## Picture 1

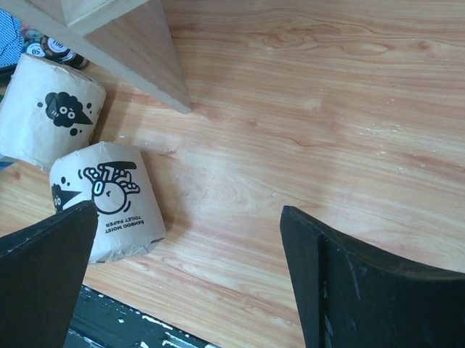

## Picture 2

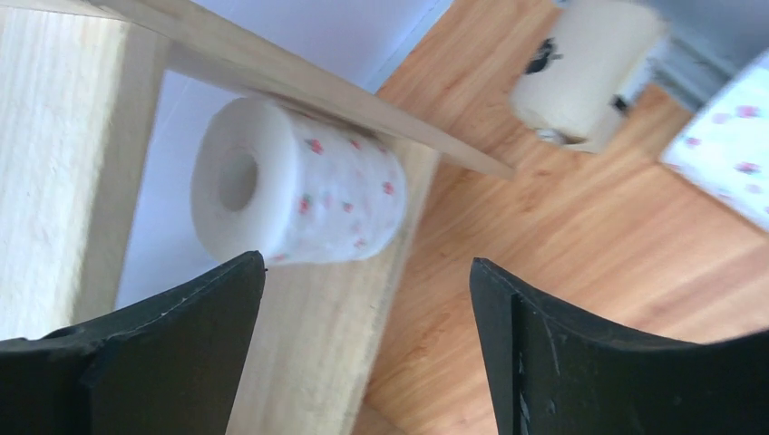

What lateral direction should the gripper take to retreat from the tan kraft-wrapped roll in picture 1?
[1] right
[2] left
[1] right
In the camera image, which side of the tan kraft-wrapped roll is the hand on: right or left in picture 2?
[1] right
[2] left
[2] left
